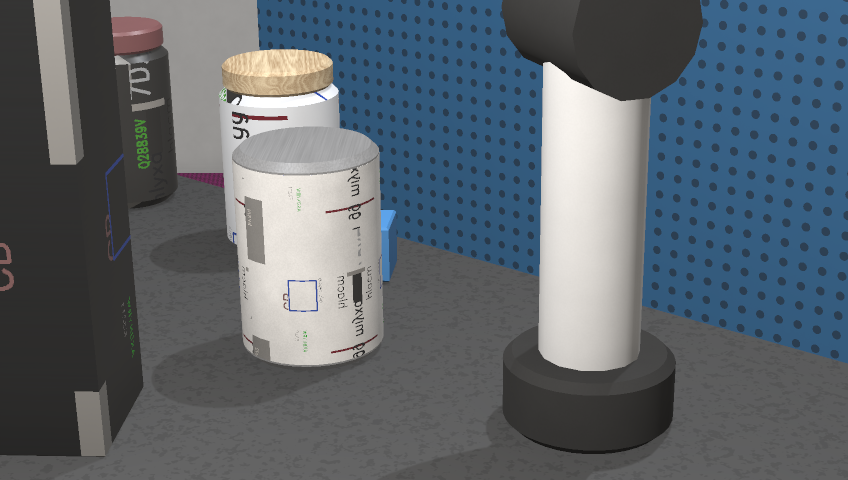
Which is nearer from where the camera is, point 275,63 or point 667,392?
point 667,392

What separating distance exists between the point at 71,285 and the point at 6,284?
28 mm

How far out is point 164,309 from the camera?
31.51 inches

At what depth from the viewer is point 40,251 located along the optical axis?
1.989 ft

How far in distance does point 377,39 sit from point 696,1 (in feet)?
2.043

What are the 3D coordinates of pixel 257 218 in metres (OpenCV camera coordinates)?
(-0.082, -0.011, 0.698)

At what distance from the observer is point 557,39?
1.903 feet

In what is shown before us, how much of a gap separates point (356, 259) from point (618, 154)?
0.535ft

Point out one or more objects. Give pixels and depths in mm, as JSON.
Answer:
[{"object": "can", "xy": [309, 246], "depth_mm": 695}]

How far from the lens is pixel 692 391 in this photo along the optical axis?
27.35 inches

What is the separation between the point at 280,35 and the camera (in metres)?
1.258

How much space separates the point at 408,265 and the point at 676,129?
10.39 inches

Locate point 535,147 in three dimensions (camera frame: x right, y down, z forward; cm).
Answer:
(8.7, -7.2, 110.5)

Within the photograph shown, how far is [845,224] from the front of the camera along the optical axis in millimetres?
952

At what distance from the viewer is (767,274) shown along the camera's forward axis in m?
1.001

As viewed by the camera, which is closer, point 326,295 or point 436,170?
point 326,295

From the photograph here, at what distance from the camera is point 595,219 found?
2.009ft

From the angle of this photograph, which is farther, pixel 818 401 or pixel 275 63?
pixel 275 63
